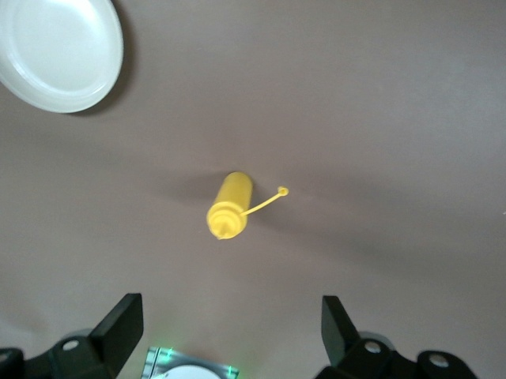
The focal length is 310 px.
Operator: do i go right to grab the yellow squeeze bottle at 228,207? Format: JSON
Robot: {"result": false}
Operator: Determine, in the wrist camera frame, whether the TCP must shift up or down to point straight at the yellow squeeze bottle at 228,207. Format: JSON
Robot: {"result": "up"}
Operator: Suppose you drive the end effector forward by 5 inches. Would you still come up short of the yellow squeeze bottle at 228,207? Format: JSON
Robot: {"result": true}
